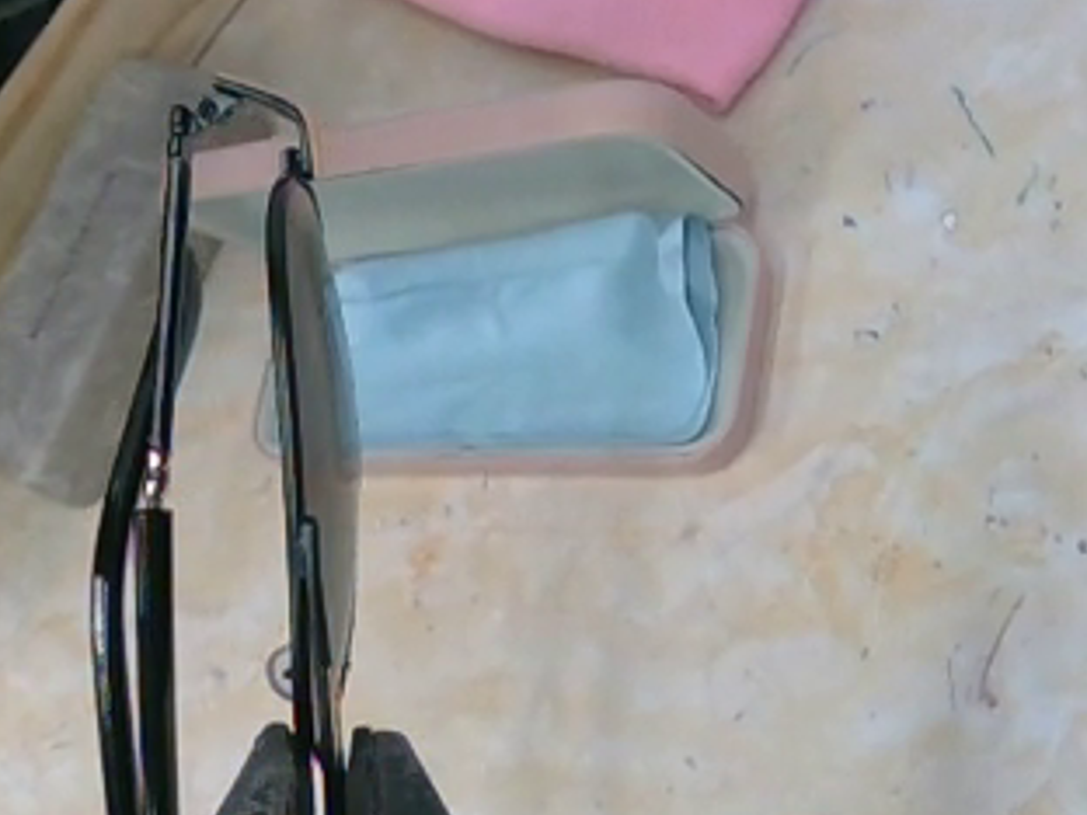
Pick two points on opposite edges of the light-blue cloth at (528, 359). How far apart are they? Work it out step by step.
Real size: about 6.1 cm
Edge pixels: (527, 236), (530, 448)
Apparent size = sqrt((530 - 527)^2 + (448 - 236)^2) = 212 px
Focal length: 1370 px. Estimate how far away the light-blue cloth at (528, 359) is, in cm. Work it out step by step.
Distance from the camera = focal length * real size / apparent size = 1370 * 6.1 / 212 = 39.4 cm
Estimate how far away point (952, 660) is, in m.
0.319
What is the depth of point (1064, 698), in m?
0.303
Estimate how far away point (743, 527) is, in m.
0.357
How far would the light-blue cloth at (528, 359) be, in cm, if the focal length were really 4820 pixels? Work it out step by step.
Distance from the camera = focal length * real size / apparent size = 4820 * 6.1 / 212 = 138.7 cm
